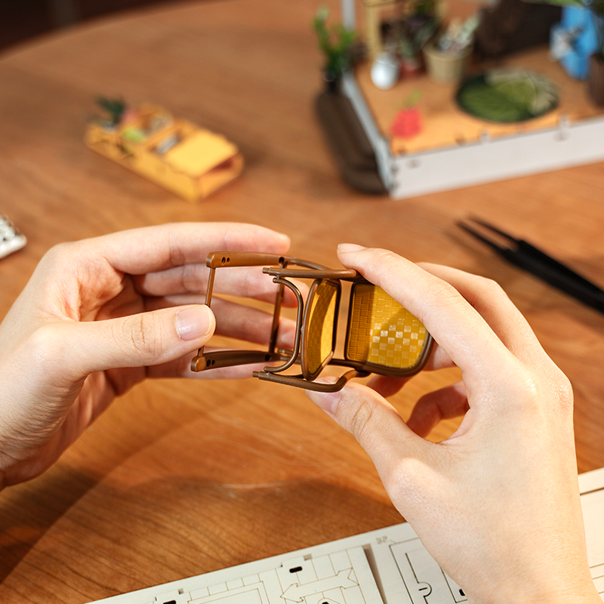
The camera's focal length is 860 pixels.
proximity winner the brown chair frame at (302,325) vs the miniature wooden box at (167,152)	the brown chair frame
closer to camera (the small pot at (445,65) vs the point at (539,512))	the point at (539,512)
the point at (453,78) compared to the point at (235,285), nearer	the point at (235,285)
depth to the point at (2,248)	40 centimetres
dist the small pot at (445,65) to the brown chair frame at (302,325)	21 centimetres
